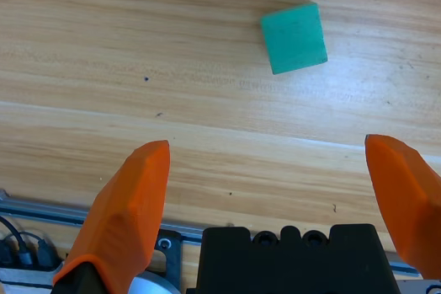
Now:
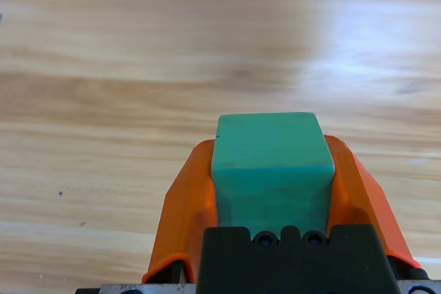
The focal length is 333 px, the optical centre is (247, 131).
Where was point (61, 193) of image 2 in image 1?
[147, 78]
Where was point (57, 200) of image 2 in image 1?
[141, 86]
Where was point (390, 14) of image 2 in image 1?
out of view
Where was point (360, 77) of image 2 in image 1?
out of view
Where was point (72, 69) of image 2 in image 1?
out of view
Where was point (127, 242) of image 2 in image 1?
[196, 137]
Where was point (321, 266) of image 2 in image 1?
on the gripper
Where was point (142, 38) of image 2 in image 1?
out of view
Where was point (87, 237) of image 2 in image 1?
[159, 130]
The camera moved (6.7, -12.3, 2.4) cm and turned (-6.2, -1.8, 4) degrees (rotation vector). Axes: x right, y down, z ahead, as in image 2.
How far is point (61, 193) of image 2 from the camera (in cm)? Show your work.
Match in image 1: (147, 78)
Lens distortion: small
With the camera's turn undone = (147, 78) rotated by (6.2, 1.8, -4) degrees = (151, 48)
Shift in y = 48 − 193 = -145 px
Pixels from centre = 48 − 131 = -83 px
Depth = (focal length × move down − pixels from centre × move ahead) ÷ shift = (333 × (-12.3) − (-83) × 2.4) ÷ (-145) = (-4095.9 − (-199.2)) ÷ (-145) = -3896.7 ÷ (-145) = 26.9 cm
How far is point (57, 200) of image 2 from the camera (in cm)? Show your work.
Match in image 1: (141, 86)
Lens distortion: small
With the camera's turn undone = (141, 86) rotated by (6.2, 1.8, -4) degrees = (146, 57)
Shift in y = 57 − 200 = -143 px
Pixels from centre = 57 − 131 = -74 px
Depth = (focal length × move down − pixels from centre × move ahead) ÷ shift = (333 × (-12.3) − (-74) × 2.4) ÷ (-143) = (-4095.9 − (-177.6)) ÷ (-143) = -3918.3 ÷ (-143) = 27.4 cm
